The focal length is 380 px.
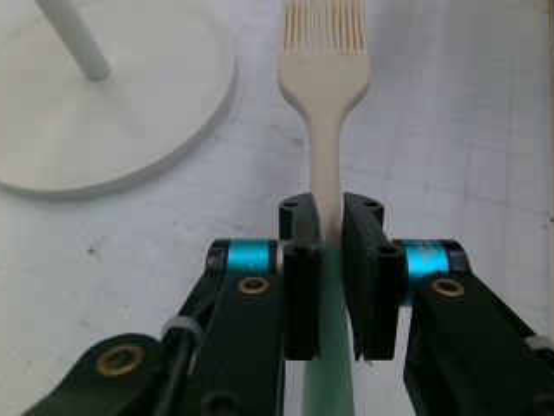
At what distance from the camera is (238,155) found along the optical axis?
0.833 feet

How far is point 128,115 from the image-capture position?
0.27 meters

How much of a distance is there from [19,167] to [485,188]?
0.979 feet

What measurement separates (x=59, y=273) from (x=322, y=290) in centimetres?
19.3

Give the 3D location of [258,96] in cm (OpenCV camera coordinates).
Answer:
(-1.3, -8.2, 27.8)

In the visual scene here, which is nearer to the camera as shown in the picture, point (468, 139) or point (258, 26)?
point (468, 139)

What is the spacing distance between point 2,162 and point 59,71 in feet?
0.28

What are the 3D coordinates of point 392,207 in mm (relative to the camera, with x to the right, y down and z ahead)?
(70, -1, 226)

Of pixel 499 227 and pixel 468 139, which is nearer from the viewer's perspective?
pixel 499 227

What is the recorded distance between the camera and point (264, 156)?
252 mm

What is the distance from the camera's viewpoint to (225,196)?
239mm

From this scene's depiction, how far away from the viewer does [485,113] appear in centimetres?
25.5

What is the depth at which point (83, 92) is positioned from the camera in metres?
0.28

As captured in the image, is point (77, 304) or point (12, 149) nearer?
point (77, 304)

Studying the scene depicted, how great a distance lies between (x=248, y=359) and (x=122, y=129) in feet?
0.79

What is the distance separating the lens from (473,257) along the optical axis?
0.679 feet

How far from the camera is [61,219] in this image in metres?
0.24
